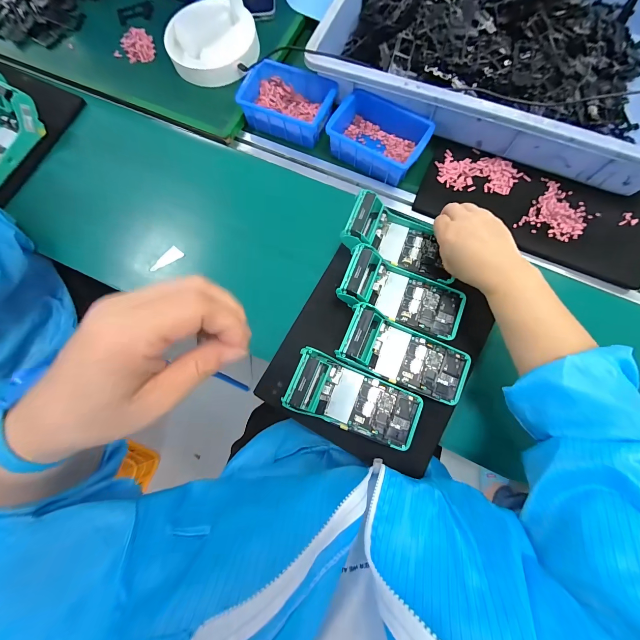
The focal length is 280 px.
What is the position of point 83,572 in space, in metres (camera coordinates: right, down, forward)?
(-0.146, 0.156, 0.175)

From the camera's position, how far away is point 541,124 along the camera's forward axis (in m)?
0.374

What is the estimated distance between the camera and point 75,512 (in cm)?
19.8

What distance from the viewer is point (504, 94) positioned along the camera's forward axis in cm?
42.1

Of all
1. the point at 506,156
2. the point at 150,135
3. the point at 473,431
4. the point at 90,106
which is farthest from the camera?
the point at 150,135

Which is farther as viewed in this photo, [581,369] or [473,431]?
[473,431]

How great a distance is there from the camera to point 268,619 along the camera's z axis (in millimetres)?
164

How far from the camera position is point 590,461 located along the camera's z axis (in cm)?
23.4

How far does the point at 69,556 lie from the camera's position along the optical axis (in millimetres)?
177

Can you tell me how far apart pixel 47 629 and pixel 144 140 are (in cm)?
73.5

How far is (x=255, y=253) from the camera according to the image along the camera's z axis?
2.534 feet

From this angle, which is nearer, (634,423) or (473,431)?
(634,423)

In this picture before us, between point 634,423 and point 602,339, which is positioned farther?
point 602,339

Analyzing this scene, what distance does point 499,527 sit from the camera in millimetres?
238

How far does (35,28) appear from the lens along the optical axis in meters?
0.518

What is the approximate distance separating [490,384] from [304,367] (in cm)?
25.4

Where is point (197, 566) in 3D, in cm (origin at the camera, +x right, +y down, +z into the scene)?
(-8.3, 16.7, 19.2)

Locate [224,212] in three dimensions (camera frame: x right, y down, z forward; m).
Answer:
(-0.247, -0.277, 0.730)

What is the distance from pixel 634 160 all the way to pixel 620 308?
225 mm

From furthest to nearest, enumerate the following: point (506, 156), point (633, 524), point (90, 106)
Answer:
1. point (90, 106)
2. point (506, 156)
3. point (633, 524)

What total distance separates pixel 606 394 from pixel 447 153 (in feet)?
1.317

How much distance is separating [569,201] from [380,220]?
0.978 feet

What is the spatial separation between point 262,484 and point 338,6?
2.244 feet
